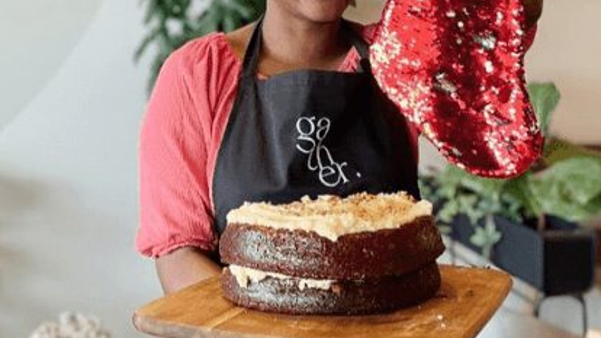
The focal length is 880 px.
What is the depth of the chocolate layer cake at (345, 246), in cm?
119.1
